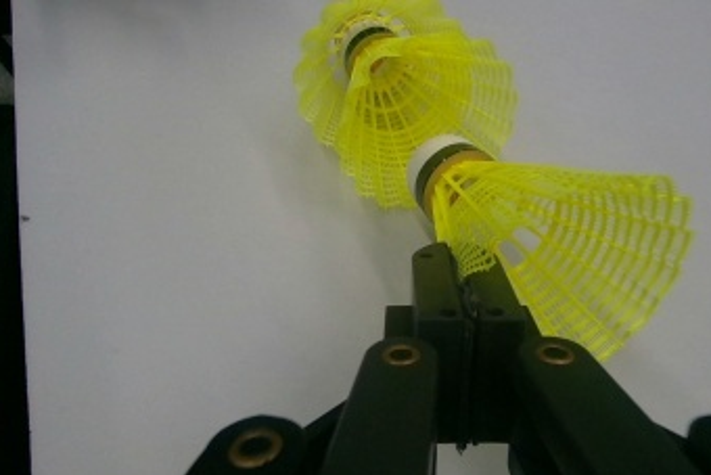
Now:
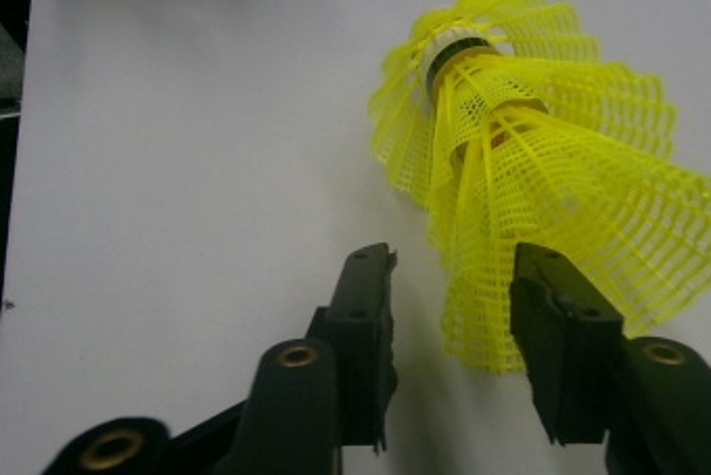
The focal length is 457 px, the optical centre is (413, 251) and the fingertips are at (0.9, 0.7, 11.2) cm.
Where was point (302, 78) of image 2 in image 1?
[245, 60]
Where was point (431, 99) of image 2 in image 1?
[348, 76]
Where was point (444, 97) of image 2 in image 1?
[356, 72]
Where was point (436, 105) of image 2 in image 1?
[350, 79]
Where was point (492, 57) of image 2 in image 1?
[392, 39]
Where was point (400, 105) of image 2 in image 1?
[323, 80]
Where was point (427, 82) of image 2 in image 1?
[344, 63]
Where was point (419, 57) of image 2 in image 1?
[339, 44]
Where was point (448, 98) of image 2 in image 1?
[359, 72]
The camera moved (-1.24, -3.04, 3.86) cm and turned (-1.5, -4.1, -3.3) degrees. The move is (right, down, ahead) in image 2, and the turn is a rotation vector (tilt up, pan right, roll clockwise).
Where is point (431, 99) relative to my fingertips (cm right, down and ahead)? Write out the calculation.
Match in image 1: (348, 76)
Lens distortion: small
With the camera's turn undone = (348, 76) rotated by (1.5, 4.1, 3.3) degrees = (391, 61)
Disparity in x = 391 - 431 = -40 px
Pixels from centre = 391 - 413 = -22 px
Depth = (focal length · move right - pixels from centre · move ahead) / disparity = (457 · (-1.24) - (-22) · 3.86) / (-40) = (-566.68 - (-84.92)) / (-40) = -481.76 / (-40) = 12.0 cm
Right of the camera = (x - centre x) · depth / focal length = (431 - 413) · 12.0 / 457 = 0.5 cm
Down from the camera = (y - centre y) · depth / focal length = (99 - 251) · 12.0 / 457 = -4.0 cm
From the fingertips = (right, down, depth) - fingertips = (0.5, -4.0, 12.0) - (0.9, 0.7, 11.2) = (-0.4, -4.7, 0.8) cm
Between the fingers? no
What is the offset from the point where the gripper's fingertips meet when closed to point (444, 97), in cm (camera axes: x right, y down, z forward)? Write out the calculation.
Match in image 1: (356, 72)
Lens distortion: small
With the camera's turn undone = (356, 72) rotated by (1.5, 4.1, 3.3) degrees = (399, 57)
Disparity in x = 399 - 444 = -45 px
Pixels from centre = 399 - 413 = -14 px
Depth = (focal length · move right - pixels from centre · move ahead) / disparity = (457 · (-1.24) - (-14) · 3.86) / (-45) = (-566.68 - (-54.04)) / (-45) = -512.64 / (-45) = 11.4 cm
Right of the camera = (x - centre x) · depth / focal length = (444 - 413) · 11.4 / 457 = 0.8 cm
Down from the camera = (y - centre y) · depth / focal length = (97 - 251) · 11.4 / 457 = -3.8 cm
From the fingertips = (right, down, depth) - fingertips = (0.8, -3.8, 11.4) - (0.9, 0.7, 11.2) = (-0.1, -4.5, 0.2) cm
Between the fingers? no
